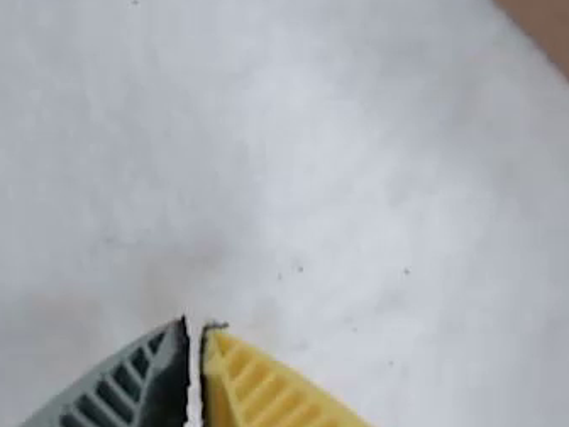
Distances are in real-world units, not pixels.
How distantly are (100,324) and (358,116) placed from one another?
0.217 ft

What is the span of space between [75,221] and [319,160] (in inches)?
1.96

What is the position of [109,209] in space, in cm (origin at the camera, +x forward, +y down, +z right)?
(14.9, -0.1, -3.4)

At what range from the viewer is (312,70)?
15.6 cm

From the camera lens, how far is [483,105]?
159 millimetres

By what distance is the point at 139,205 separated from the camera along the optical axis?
0.149 metres

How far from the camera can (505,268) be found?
157 millimetres

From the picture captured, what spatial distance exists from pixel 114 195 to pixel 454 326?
0.238 feet

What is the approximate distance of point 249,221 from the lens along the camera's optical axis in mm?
152

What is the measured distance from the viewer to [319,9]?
157 millimetres

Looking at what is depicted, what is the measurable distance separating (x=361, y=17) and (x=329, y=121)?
0.074ft

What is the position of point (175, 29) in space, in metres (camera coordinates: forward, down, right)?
(0.153, -0.037, -0.022)

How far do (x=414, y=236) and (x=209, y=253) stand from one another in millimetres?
42

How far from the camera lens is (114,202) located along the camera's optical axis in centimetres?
14.9

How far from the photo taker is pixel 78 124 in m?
0.149

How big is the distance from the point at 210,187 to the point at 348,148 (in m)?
0.029

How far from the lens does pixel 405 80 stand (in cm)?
15.8

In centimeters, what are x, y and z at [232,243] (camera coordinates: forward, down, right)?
(15.1, 0.6, -1.0)
